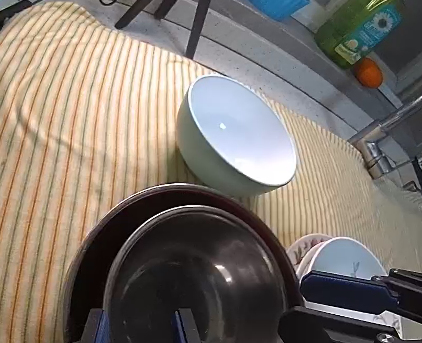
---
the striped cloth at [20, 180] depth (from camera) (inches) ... 8
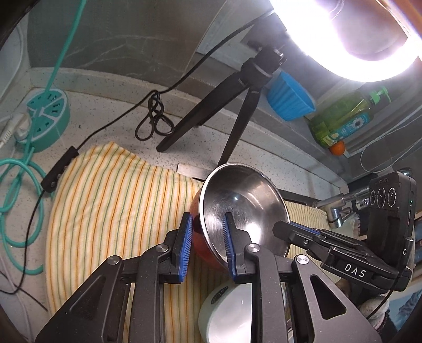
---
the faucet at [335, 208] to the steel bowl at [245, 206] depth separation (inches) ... 6
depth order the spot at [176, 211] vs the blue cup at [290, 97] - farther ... blue cup at [290, 97]
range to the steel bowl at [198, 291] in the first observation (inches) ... 7
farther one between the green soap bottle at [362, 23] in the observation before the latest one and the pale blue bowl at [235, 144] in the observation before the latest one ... green soap bottle
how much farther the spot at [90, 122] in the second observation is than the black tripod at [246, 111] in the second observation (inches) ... 1
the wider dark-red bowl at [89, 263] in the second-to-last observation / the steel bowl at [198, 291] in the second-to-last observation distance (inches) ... 3
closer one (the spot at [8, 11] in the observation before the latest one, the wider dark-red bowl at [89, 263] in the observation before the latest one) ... wider dark-red bowl at [89, 263] in the observation before the latest one
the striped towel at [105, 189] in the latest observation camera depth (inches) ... 6
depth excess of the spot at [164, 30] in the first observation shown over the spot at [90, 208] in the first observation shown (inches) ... 10
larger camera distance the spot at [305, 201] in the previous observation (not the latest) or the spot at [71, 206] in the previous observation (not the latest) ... spot at [305, 201] in the previous observation (not the latest)
